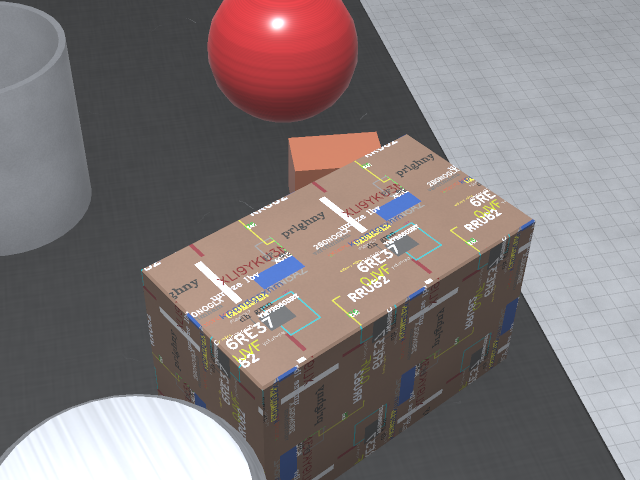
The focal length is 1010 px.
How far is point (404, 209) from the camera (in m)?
0.380
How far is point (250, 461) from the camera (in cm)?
25.9
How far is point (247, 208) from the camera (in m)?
0.501
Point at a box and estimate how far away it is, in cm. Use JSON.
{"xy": [341, 308], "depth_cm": 34.2}
